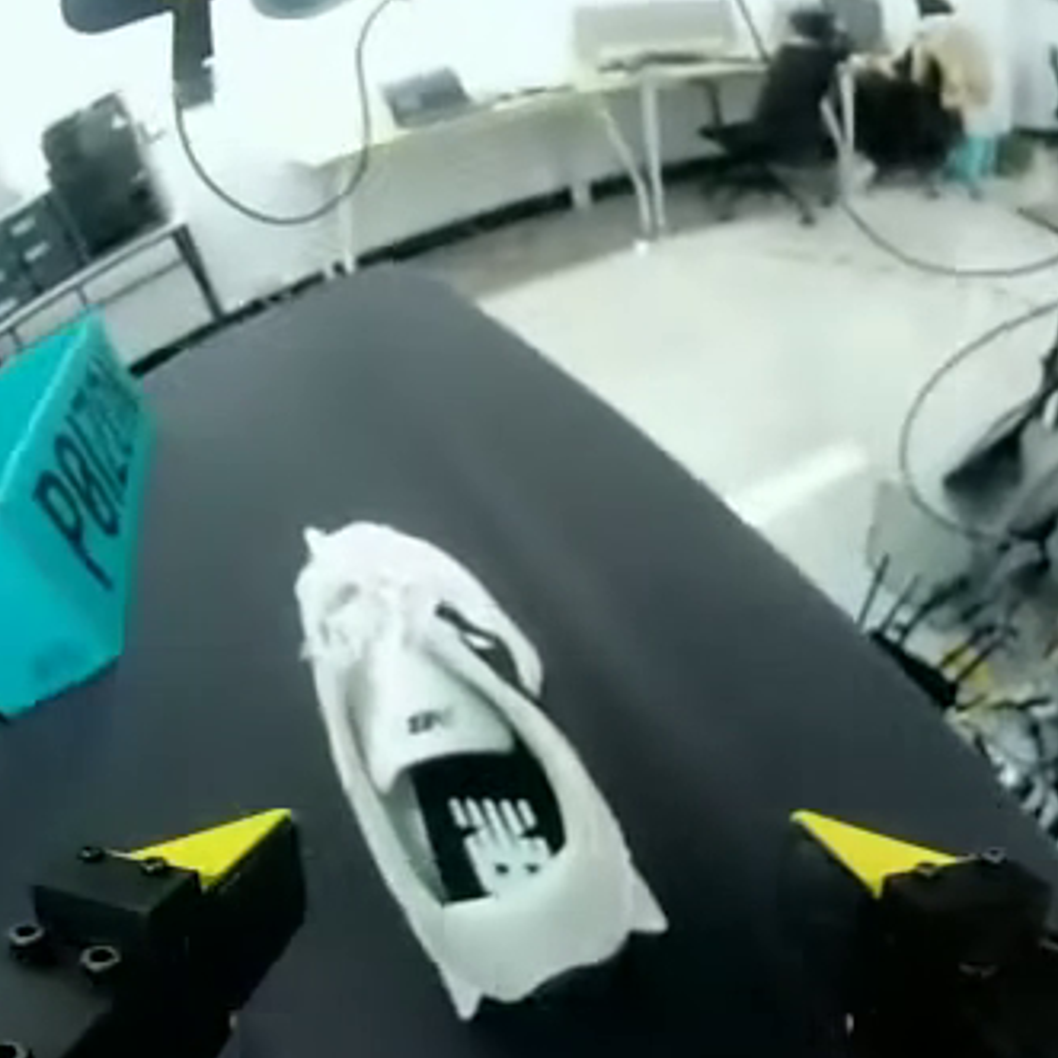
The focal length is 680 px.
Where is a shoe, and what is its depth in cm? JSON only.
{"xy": [493, 839], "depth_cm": 25.3}
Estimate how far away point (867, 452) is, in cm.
156.3
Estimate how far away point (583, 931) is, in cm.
19.2
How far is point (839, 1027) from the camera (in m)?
0.209
